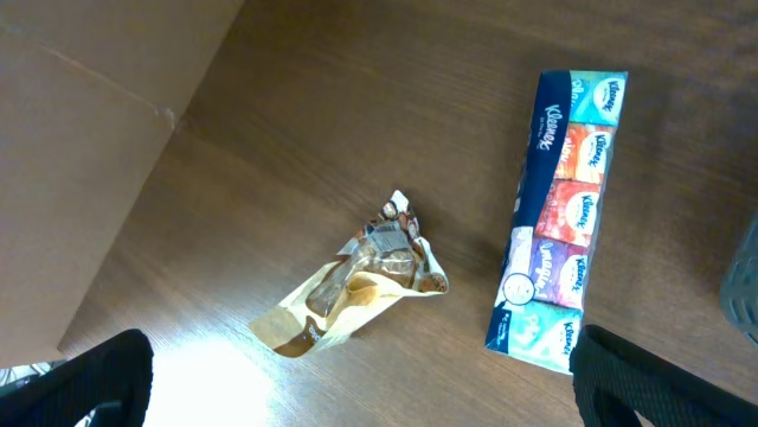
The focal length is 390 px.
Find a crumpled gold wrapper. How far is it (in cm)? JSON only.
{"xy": [363, 279], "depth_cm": 39.3}
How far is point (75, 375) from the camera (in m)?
0.068
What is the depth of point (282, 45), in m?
0.541
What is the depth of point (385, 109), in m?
0.470
